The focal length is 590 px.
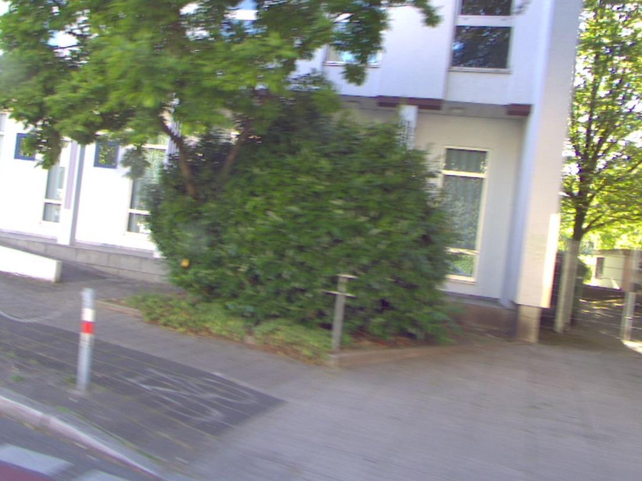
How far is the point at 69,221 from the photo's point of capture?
12691 mm

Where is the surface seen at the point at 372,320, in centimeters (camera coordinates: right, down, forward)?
(66, 101, 772)

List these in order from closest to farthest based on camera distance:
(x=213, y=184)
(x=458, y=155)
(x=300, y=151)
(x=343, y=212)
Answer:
1. (x=343, y=212)
2. (x=300, y=151)
3. (x=213, y=184)
4. (x=458, y=155)

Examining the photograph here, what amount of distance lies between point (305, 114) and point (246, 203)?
4.62 ft

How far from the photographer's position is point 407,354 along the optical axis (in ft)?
25.9

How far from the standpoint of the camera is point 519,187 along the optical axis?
11777mm

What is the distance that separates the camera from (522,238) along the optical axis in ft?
35.2

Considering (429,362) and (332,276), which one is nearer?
(332,276)

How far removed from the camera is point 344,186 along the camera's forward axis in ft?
23.8

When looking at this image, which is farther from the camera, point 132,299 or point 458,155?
point 458,155

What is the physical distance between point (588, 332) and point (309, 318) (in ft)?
23.5

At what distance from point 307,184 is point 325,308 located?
153 cm

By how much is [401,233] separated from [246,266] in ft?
6.63

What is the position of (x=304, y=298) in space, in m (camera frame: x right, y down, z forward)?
(-0.21, 0.70, 7.41)

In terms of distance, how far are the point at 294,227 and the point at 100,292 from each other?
15.6 feet

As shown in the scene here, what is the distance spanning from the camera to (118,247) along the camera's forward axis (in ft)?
45.7

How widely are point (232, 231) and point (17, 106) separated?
312 cm

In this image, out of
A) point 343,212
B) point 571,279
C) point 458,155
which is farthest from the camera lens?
point 458,155

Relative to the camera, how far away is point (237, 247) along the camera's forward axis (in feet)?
24.4

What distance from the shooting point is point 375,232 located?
7176 millimetres

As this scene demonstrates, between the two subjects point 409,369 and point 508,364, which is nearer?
point 409,369

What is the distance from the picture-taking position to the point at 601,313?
52.7 ft

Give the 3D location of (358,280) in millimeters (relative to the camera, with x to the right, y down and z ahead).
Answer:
(442, 468, 7197)
